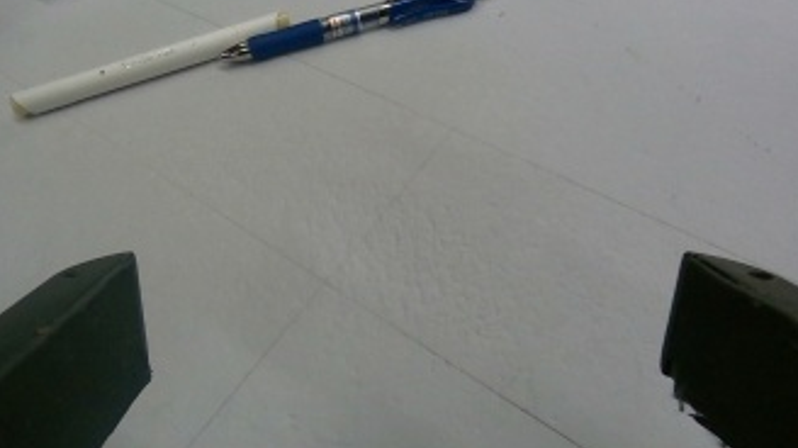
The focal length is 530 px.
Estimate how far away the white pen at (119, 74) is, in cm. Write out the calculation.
Physical size: about 15.0 cm
Edges: (12, 108), (291, 22)
Size in pixels = sqrt((291 - 12)^2 + (108 - 22)^2) = 292 px
Distance from the camera = focal length * physical size / size in pixels = 530 * 15.0 / 292 = 27.2 cm
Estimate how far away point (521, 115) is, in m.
0.235
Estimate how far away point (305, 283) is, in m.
0.202
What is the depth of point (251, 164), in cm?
23.7
